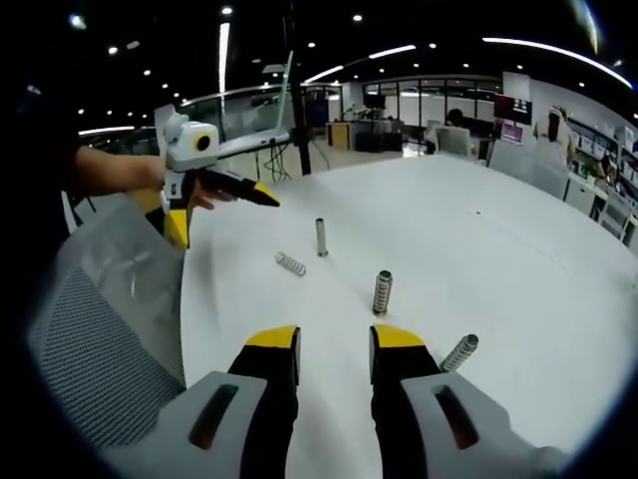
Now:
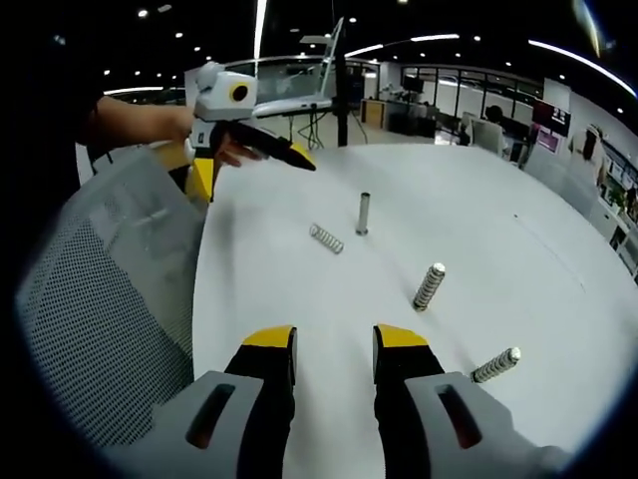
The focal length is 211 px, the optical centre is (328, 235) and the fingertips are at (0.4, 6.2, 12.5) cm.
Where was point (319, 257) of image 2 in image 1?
[285, 281]
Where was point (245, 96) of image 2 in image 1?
[208, 145]
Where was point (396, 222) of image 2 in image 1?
[354, 240]
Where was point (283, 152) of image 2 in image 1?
[249, 192]
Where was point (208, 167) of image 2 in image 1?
[182, 217]
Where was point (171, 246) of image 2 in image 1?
[157, 288]
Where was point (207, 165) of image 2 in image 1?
[181, 215]
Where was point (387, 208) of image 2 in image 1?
[346, 228]
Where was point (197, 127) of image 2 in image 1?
[170, 178]
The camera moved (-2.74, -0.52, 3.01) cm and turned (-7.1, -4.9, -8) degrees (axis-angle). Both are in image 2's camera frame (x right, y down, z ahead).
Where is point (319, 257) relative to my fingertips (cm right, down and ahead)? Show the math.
In image 1: (285, 281)
Lens distortion: too large to triangulate
Depth ≈ 25.0 cm
Right of the camera = (x − centre x) × depth / focal length = (319 − 328) × 25.0 / 211 = -1.1 cm
Down from the camera = (y − centre y) × depth / focal length = (257 − 235) × 25.0 / 211 = 2.6 cm
Offset = (right, down, depth) − fingertips = (-1.1, 2.6, 25.0) − (0.4, 6.2, 12.5) = (-1.5, -3.6, 12.5) cm
Is that point where the fingertips would close? no
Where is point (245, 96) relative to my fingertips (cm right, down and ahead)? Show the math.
In image 1: (208, 145)
Lens distortion: too large to triangulate
Depth ≈ 19.0 cm
Right of the camera ≈ -9.4 cm
Down from the camera ≈ -16.0 cm
Offset = (right, down, depth) − fingertips = (-9.4, -16.0, 19.0) − (0.4, 6.2, 12.5) = (-9.8, -22.2, 6.5) cm
Is that point where the fingertips would close? no
